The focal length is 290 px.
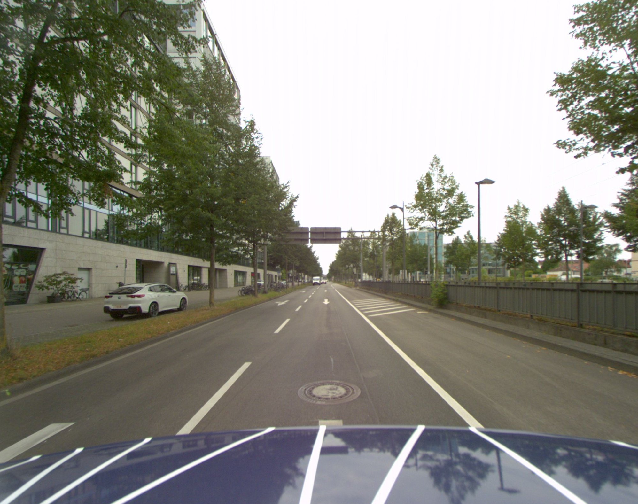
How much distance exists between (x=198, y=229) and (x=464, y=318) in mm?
12225

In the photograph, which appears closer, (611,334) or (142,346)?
(611,334)

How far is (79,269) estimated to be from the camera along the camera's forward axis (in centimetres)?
2296

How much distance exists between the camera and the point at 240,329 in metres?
9.85

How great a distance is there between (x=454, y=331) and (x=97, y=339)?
395 inches

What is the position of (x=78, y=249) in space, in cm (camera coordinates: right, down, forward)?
(-1838, -12, 2267)

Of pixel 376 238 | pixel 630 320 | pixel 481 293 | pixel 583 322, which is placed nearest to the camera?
pixel 630 320

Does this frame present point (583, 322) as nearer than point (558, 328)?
Yes

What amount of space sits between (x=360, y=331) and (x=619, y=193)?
31.1 metres

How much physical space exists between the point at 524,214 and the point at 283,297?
2257 cm

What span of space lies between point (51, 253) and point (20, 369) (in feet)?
66.2

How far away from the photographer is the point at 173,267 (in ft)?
115

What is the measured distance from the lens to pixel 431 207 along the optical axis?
49.7 ft

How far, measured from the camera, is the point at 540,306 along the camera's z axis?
273 inches

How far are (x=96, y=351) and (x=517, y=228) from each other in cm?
2843

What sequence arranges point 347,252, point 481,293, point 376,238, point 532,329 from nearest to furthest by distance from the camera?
point 532,329, point 481,293, point 376,238, point 347,252

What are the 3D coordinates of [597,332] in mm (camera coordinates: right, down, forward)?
(5400, 1562, 5423)

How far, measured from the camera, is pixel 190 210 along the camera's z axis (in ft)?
41.3

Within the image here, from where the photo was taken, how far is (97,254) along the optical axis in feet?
80.2

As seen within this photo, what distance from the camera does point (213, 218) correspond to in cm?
1273

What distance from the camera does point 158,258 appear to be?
33.2 m

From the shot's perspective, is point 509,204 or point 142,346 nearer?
point 142,346

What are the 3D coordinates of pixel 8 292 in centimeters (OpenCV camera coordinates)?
(-1872, 252, 1770)
